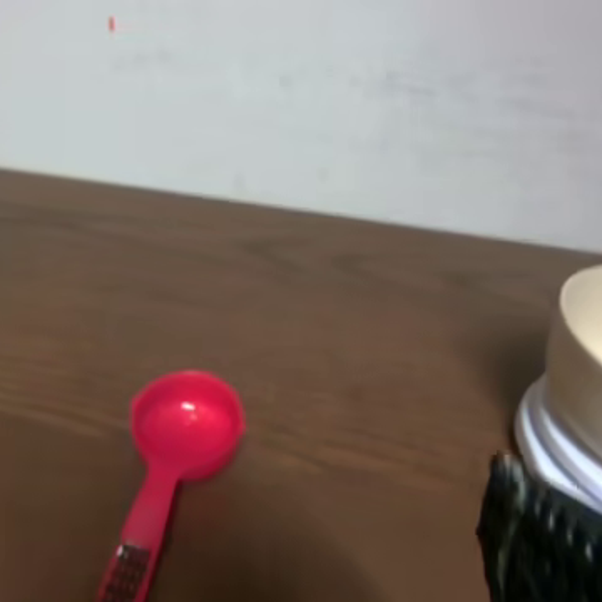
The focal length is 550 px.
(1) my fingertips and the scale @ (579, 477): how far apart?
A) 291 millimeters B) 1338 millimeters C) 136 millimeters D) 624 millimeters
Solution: A
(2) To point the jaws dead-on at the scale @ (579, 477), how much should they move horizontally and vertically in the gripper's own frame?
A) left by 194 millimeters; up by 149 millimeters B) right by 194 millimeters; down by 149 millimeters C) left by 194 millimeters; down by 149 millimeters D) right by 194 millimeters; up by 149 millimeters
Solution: B
